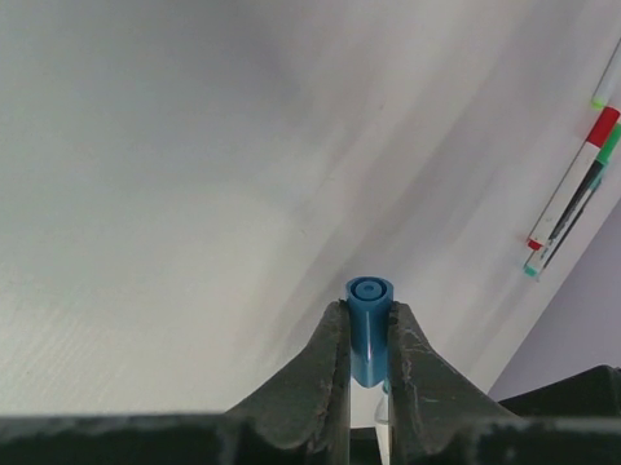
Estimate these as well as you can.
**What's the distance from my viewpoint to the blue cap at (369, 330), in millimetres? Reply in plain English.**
The camera sees the blue cap at (369, 330) at a depth of 139 millimetres.

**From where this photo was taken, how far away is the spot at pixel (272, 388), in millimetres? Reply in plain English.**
From where the picture was taken, the spot at pixel (272, 388) is about 90 millimetres away.

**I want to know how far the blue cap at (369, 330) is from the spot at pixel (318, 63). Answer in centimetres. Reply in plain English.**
The distance separating the blue cap at (369, 330) and the spot at pixel (318, 63) is roughly 7.3 centimetres.

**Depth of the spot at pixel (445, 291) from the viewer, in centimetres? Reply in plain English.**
The spot at pixel (445, 291) is at a depth of 34.2 centimetres.

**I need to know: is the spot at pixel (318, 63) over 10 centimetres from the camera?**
yes

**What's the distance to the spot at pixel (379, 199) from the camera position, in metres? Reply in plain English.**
The depth of the spot at pixel (379, 199) is 0.218 metres.

